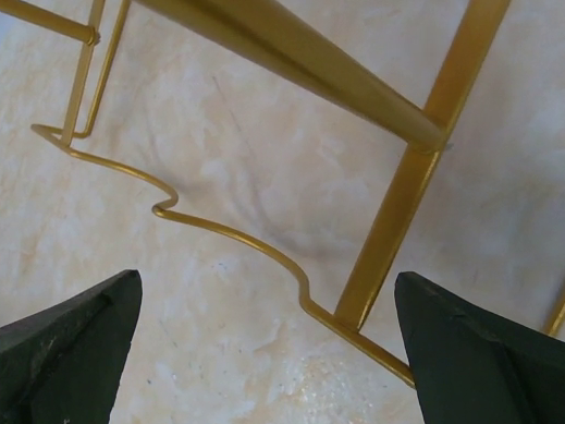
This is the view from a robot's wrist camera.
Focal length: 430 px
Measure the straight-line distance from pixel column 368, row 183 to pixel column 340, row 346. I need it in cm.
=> 7.9 centimetres
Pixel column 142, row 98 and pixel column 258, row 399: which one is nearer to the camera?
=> Pixel column 258, row 399
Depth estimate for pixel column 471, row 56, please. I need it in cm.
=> 13.2 centimetres
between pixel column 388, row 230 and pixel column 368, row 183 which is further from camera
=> Pixel column 368, row 183
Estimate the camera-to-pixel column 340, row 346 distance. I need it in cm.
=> 20.5 centimetres
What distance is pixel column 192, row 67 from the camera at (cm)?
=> 28.2 centimetres
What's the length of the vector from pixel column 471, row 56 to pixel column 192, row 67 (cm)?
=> 19.7 centimetres
